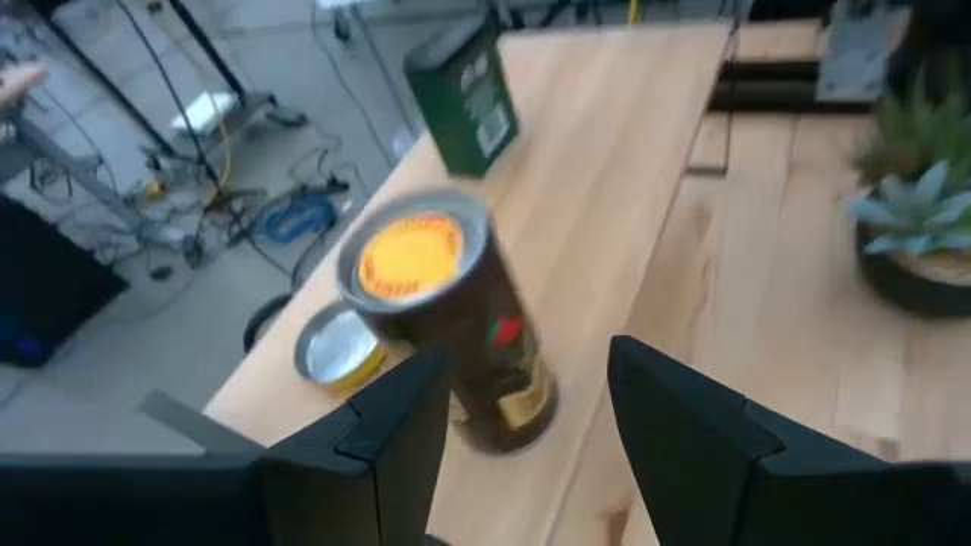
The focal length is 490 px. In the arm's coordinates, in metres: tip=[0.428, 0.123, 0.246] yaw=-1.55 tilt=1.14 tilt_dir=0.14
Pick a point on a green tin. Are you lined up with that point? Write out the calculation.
Green tin: pixel (466, 99)
Where the gripper would land, going straight down: (590, 515)
Gap right in the picture ≈ -0.034 m
Gap up in the picture ≈ 0.216 m
Picture right, in the arm's axes = (cos(yaw), sin(yaw)) = (cos(-1.55), sin(-1.55)) = (0.021, -1.000)
Picture up, in the arm's axes = (-sin(yaw), cos(yaw)) = (1.000, 0.021)
Move = gap right × picture right + gap up × picture up = -0.034 × (0.021, -1.000) + 0.216 × (1.000, 0.021) = (0.215, 0.039) m
New position = tip + move = (0.428, 0.123) + (0.215, 0.039) = (0.643, 0.162) m
Distance to move = √(0.215² + 0.039²) = 0.219 m
Lined up (within 0.02 m)? 0.219 ≥ 0.02, so no
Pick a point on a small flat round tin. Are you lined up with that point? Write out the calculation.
Small flat round tin: pixel (340, 348)
Where the gripper would land, going straight down: (590, 515)
Gap right in the picture ≈ -0.112 m
Gap up in the picture ≈ 0.086 m
Picture right, in the arm's axes = (cos(yaw), sin(yaw)) = (cos(-1.55), sin(-1.55)) = (0.021, -1.000)
Picture up, in the arm's axes = (-sin(yaw), cos(yaw)) = (1.000, 0.021)
Move = gap right × picture right + gap up × picture up = -0.112 × (0.021, -1.000) + 0.086 × (1.000, 0.021) = (0.084, 0.114) m
New position = tip + move = (0.428, 0.123) + (0.084, 0.114) = (0.512, 0.237) m
Distance to move = √(0.084² + 0.114²) = 0.142 m
Lined up (within 0.02 m)? 0.142 ≥ 0.02, so no
